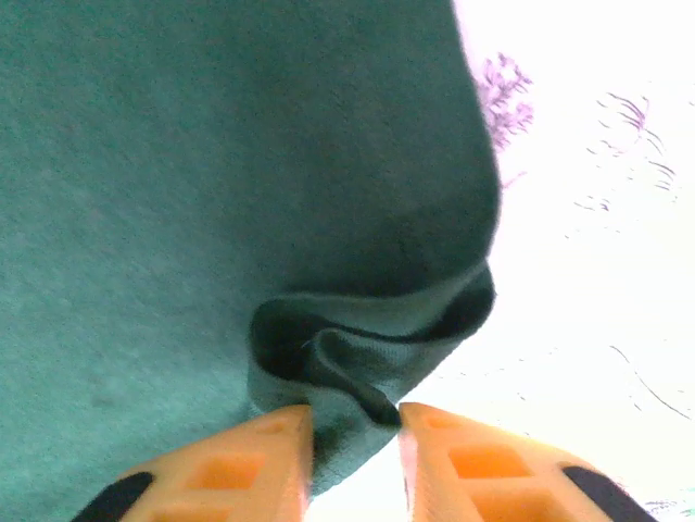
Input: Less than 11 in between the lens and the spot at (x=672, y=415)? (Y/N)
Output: Y.
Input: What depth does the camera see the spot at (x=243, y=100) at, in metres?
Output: Close to 0.077 m.
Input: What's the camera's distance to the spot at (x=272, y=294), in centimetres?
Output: The camera is 9.4 cm from the spot at (x=272, y=294).
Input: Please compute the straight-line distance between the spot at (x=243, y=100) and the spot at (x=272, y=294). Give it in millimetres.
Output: My estimate is 40 mm.
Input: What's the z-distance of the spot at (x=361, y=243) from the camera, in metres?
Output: 0.090 m.
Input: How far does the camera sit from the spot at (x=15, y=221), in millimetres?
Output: Roughly 83 mm.
